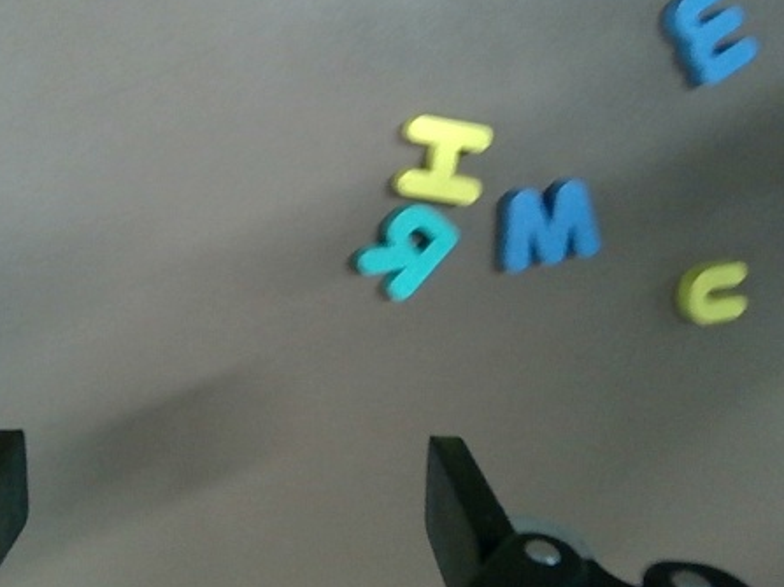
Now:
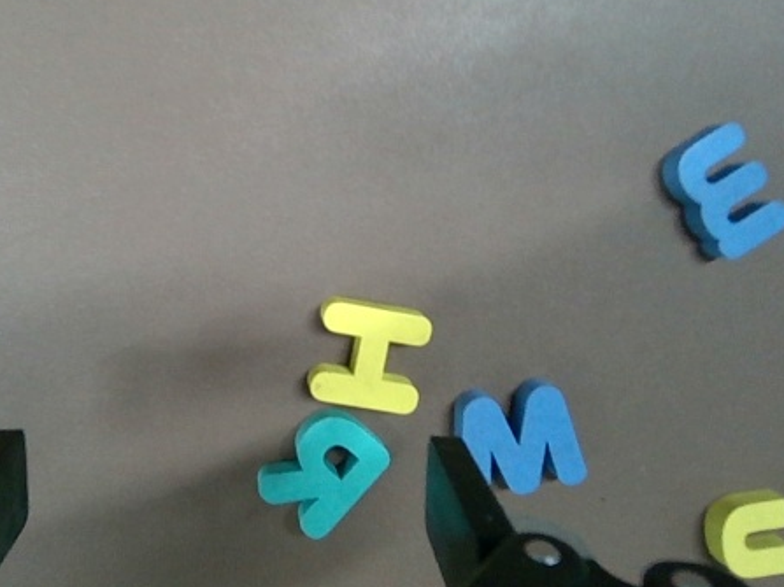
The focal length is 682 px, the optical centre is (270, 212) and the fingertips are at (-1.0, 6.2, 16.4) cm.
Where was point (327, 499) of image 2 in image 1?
[409, 270]
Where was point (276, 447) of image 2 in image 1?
[368, 233]
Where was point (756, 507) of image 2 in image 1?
[717, 270]
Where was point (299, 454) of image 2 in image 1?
[386, 238]
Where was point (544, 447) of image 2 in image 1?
[569, 229]
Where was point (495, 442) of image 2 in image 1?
[535, 223]
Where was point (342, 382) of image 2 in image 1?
[421, 182]
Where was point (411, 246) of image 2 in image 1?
[473, 75]
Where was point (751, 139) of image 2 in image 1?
out of view
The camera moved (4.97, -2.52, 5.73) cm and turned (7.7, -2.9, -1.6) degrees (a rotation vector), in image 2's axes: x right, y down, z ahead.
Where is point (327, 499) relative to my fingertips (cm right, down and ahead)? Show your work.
Match in image 1: (409, 270)
Lens distortion: small
With the camera's turn undone = (409, 270) rotated by (-7.7, 2.9, 1.6) degrees = (446, 370)
Parallax in y = 370 − 499 = -129 px
Pixels from centre = 370 − 212 = 158 px
Depth = (focal length × move down − pixels from centre × move ahead) ÷ parallax = (682 × (-2.52) − 158 × 5.73) ÷ (-129) = (-1718.64 − 905.34) ÷ (-129) = -2623.98 ÷ (-129) = 20.3 cm
Right of the camera = (x − centre x) × depth ÷ focal length = (327 − 270) × 20.3 ÷ 682 = 1.7 cm
Down from the camera = (y − centre y) × depth ÷ focal length = (499 − 212) × 20.3 ÷ 682 = 8.5 cm
From the fingertips = (right, down, depth) − fingertips = (1.7, 8.5, 20.3) − (-1.0, 6.2, 16.4) = (2.7, 2.3, 3.9) cm
Between the fingers? no
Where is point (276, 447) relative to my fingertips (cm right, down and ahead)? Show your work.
Match in image 1: (368, 233)
Lens distortion: small
With the camera's turn undone = (368, 233) rotated by (-7.7, 2.9, 1.6) degrees = (403, 330)
Parallax in x = 403 − 276 = 127 px
Pixels from centre = 403 − 270 = 133 px
Depth = (focal length × move right − pixels from centre × move ahead) ÷ parallax = (682 × 4.97 − 133 × 5.73) ÷ 127 = (3389.54 − 762.09) ÷ 127 = 2627.45 ÷ 127 = 20.7 cm
Right of the camera = (x − centre x) × depth ÷ focal length = (276 − 270) × 20.7 ÷ 682 = 0.2 cm
Down from the camera = (y − centre y) × depth ÷ focal length = (447 − 212) × 20.7 ÷ 682 = 7.1 cm
From the fingertips = (right, down, depth) − fingertips = (0.2, 7.1, 20.7) − (-1.0, 6.2, 16.4) = (1.2, 0.9, 4.3) cm
Between the fingers? no
